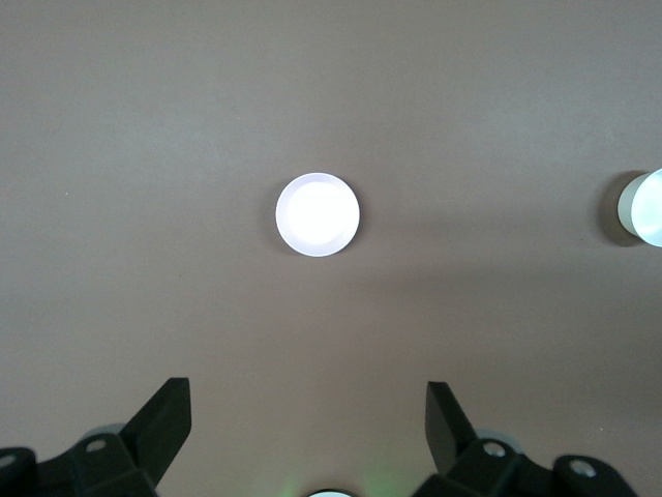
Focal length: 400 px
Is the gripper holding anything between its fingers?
No, nothing is held.
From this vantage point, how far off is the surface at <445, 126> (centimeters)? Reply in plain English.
It's roughly 59.1cm from the lens.
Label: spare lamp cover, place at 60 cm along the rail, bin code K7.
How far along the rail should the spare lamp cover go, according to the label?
60 cm
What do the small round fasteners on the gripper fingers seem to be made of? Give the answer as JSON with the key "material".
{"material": "metal"}
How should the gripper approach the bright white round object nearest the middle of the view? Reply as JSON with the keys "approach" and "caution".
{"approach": "move in slowly and touch only the outer rim, gently", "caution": "it may be a lit lamp, so it could be hot or fixed in place; don't pull or squeeze hard"}
